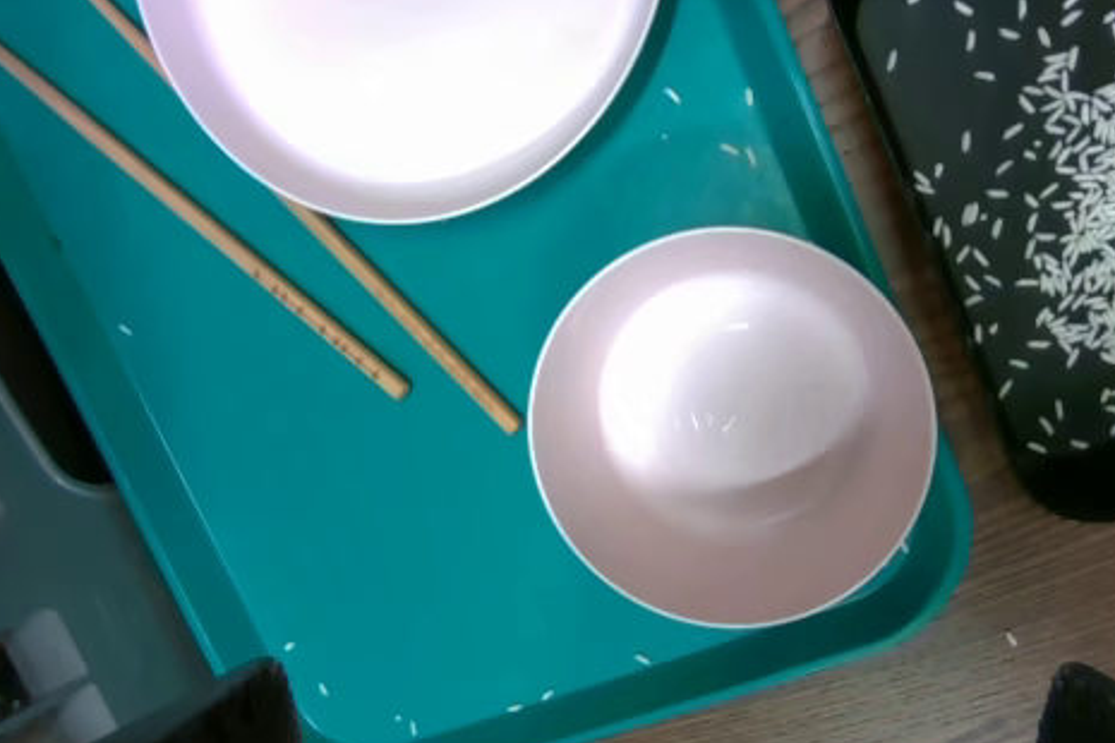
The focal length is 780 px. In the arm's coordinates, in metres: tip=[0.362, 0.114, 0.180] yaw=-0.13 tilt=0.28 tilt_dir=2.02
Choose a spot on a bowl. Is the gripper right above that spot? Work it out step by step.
Bowl: at (732, 420)
Going straight down, the gripper lands at: (749, 418)
Offset right in the picture ≈ -0.006 m
Offset up in the picture ≈ -0.002 m
Picture right, in the arm's axes = (cos(yaw), sin(yaw)) = (cos(-0.13), sin(-0.13)) = (0.992, -0.130)
Picture up, in the arm's axes = (-sin(yaw), cos(yaw)) = (0.130, 0.992)
Move = offset right × picture right + offset up × picture up = -0.006 × (0.992, -0.130) + (-0.002) × (0.130, 0.992) = (-0.006, -0.001) m
New position = tip + move = (0.362, 0.114) + (-0.006, -0.001) = (0.356, 0.113) m
Distance to move = √((-0.006)² + (-0.001)²) = 0.006 m
Lined up (within 0.02 m)? 0.006 < 0.02, so yes
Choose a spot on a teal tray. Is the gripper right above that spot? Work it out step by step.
Teal tray: at (339, 506)
Going straight down, the gripper lands at: (749, 418)
Offset right in the picture ≈ -0.164 m
Offset up in the picture ≈ -0.045 m
Picture right, in the arm's axes = (cos(yaw), sin(yaw)) = (cos(-0.13), sin(-0.13)) = (0.992, -0.130)
Picture up, in the arm's axes = (-sin(yaw), cos(yaw)) = (0.130, 0.992)
Move = offset right × picture right + offset up × picture up = -0.164 × (0.992, -0.130) + (-0.045) × (0.130, 0.992) = (-0.169, -0.023) m
New position = tip + move = (0.362, 0.114) + (-0.169, -0.023) = (0.193, 0.091) m
Distance to move = √((-0.169)² + (-0.023)²) = 0.171 m
Lined up (within 0.02 m)? 0.171 ≥ 0.02, so no
